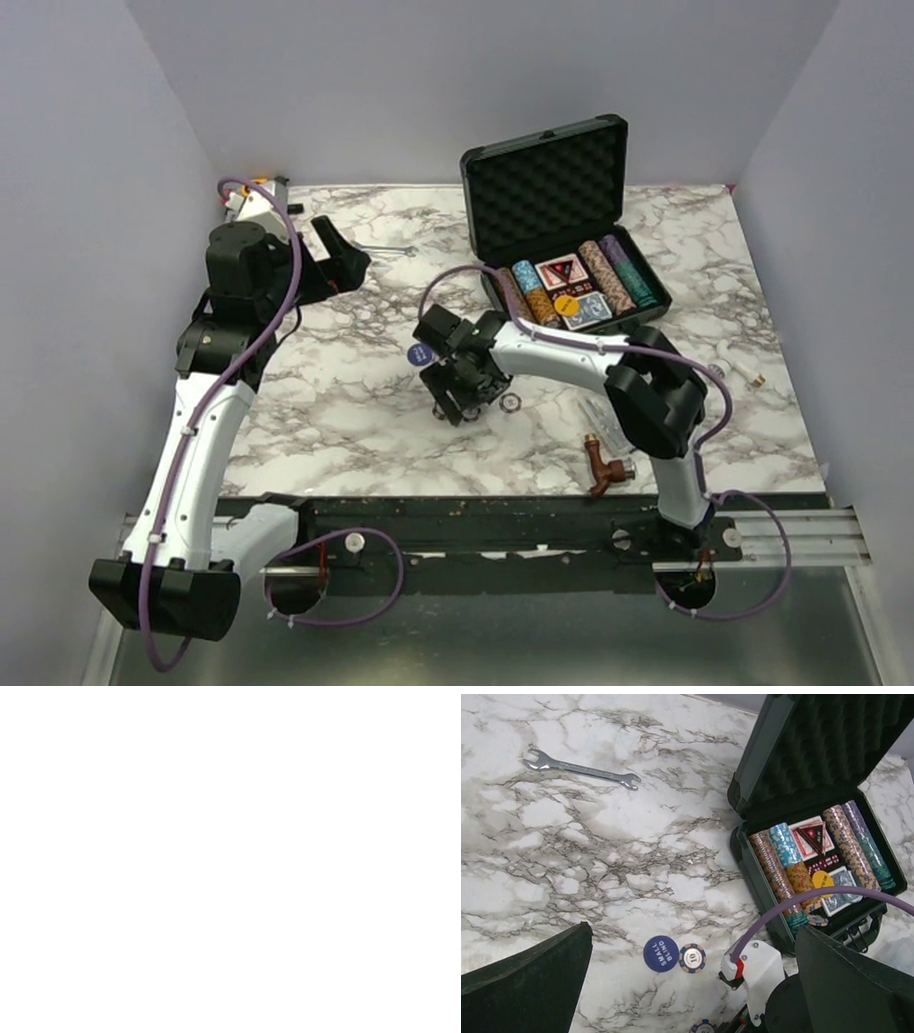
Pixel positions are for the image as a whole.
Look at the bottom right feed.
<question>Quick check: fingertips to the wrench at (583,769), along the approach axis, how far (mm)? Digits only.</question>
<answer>348</answer>
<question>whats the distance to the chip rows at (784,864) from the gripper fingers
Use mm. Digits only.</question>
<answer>417</answer>
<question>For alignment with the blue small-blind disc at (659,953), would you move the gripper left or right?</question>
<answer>left</answer>
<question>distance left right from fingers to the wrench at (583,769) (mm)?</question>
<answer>164 left</answer>
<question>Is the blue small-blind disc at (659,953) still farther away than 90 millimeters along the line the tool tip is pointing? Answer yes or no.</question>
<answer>Yes.</answer>
